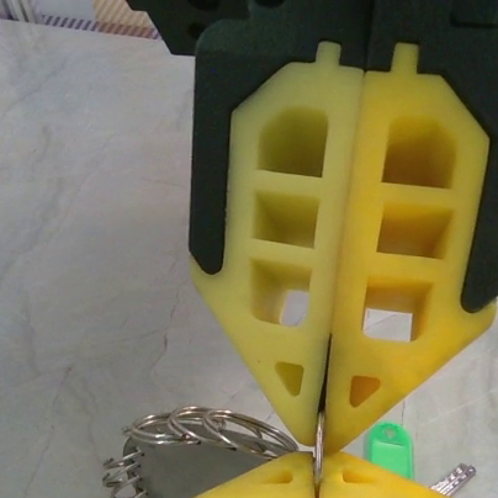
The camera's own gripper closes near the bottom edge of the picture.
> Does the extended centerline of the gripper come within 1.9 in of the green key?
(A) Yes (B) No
B
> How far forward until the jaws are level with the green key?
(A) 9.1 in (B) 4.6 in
B
